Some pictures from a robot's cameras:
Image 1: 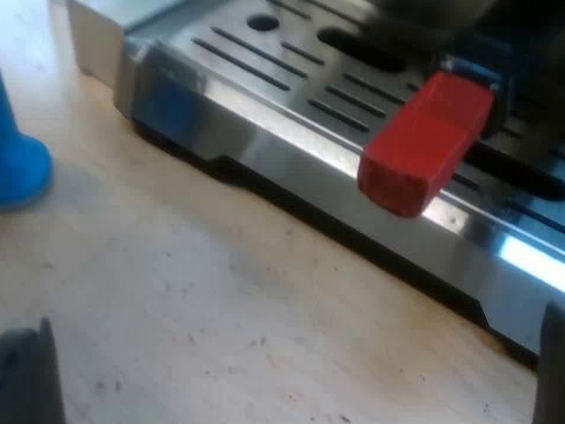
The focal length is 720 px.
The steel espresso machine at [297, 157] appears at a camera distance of 0.348 m.
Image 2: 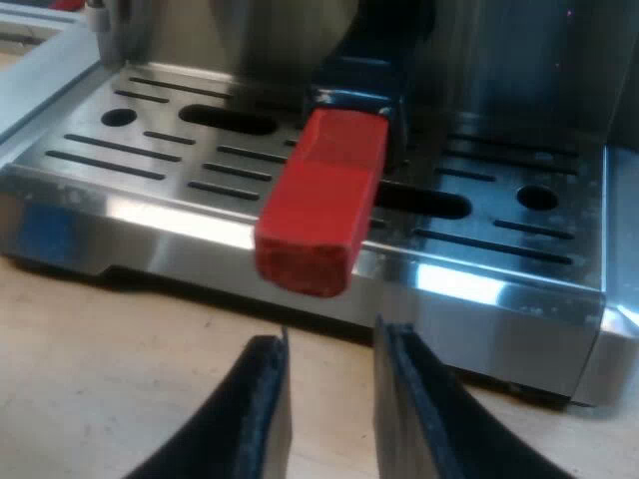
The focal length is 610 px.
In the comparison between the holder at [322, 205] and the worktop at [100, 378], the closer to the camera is the holder.
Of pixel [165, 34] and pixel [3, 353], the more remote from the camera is pixel [165, 34].
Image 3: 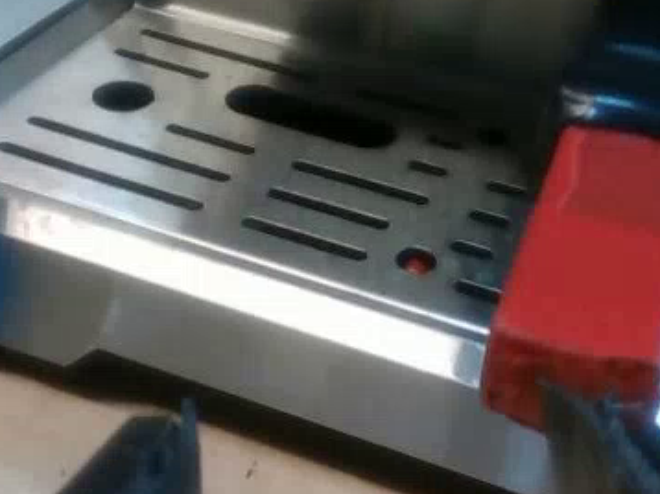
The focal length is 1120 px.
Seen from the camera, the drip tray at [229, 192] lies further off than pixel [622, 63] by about 0.144 m.
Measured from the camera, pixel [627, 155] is 0.162 m away.
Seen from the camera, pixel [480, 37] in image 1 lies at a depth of 0.225 m.
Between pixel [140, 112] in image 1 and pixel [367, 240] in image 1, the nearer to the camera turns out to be pixel [367, 240] in image 1.
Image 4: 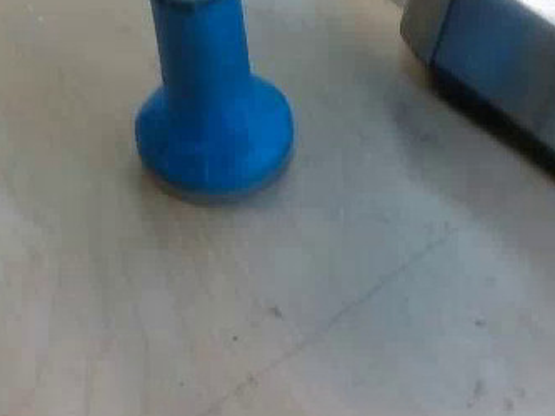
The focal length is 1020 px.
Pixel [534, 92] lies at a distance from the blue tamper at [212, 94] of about 0.095 m.
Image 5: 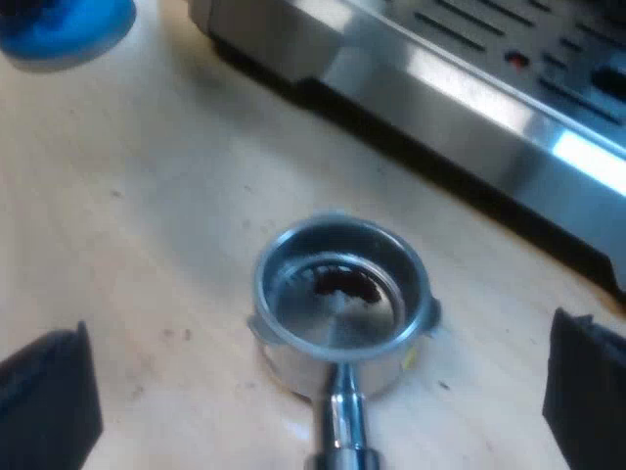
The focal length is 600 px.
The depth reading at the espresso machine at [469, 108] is 0.236 m.
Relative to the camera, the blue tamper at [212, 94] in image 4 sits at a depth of 0.298 m.
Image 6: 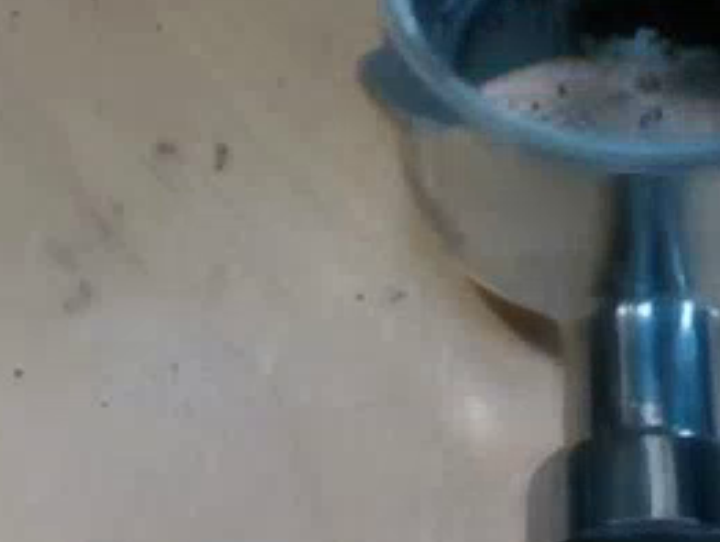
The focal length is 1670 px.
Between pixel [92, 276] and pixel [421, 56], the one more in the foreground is pixel [421, 56].
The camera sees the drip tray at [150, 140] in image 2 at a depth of 0.317 m.
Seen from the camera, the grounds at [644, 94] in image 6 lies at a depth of 0.210 m.
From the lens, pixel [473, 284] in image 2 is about 0.245 m away.
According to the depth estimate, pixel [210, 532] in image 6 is 0.194 m from the camera.
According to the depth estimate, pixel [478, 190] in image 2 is 0.285 m from the camera.
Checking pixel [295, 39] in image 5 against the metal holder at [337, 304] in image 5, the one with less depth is the metal holder at [337, 304] in image 5.
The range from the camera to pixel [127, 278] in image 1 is 0.350 m.
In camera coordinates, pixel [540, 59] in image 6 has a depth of 0.213 m.
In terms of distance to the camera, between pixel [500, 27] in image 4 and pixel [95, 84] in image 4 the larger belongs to pixel [95, 84] in image 4.
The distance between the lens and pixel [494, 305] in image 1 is 0.314 m.
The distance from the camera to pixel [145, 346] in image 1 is 0.323 m.
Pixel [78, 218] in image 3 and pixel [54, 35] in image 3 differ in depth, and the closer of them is pixel [78, 218] in image 3.
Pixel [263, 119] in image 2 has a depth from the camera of 0.335 m.
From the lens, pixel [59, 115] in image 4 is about 0.348 m away.
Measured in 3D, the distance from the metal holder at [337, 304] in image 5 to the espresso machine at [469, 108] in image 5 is 0.094 m.
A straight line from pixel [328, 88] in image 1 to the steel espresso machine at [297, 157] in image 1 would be 0.050 m long.
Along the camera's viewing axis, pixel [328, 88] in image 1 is 0.376 m out.
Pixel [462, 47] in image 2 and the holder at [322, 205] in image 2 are 0.216 m apart.
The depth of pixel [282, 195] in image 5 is 0.269 m.
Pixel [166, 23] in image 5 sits 0.336 m from the camera.
